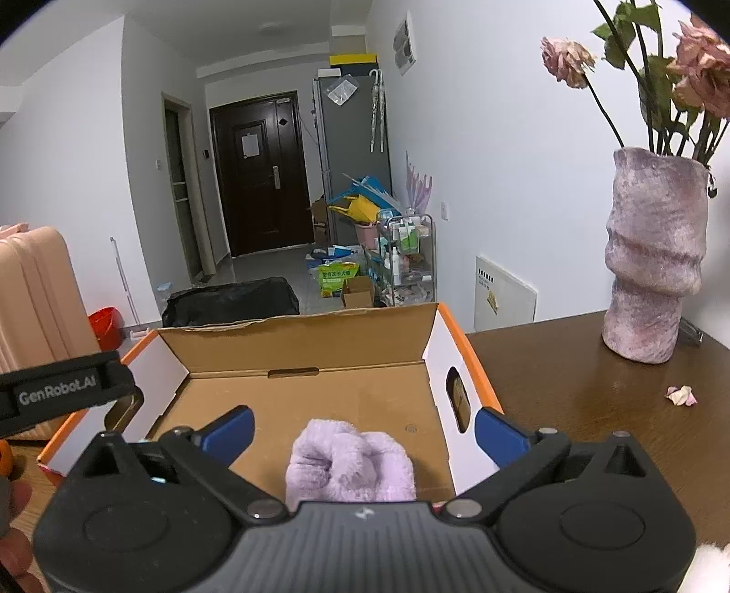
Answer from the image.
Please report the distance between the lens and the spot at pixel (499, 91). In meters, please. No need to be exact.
Around 0.8 m
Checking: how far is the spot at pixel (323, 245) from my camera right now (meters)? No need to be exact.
Around 4.2 m
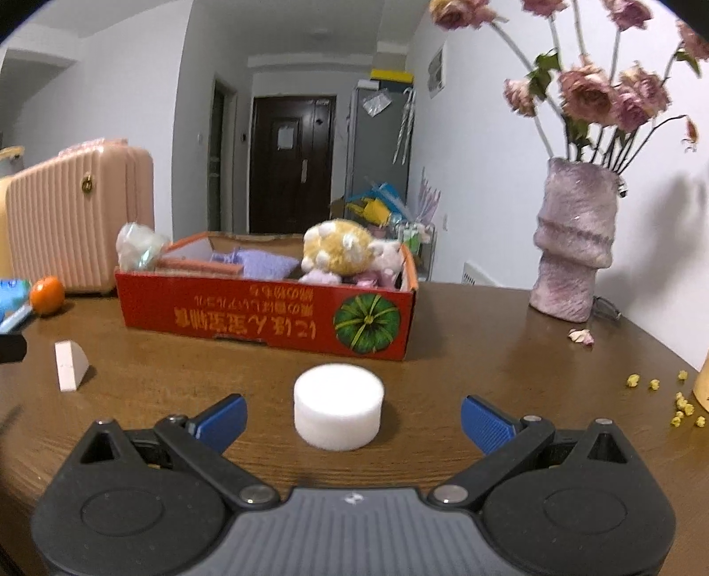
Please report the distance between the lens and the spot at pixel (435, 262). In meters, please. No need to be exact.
Around 1.9 m
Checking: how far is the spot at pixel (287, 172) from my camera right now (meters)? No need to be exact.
Around 4.3 m
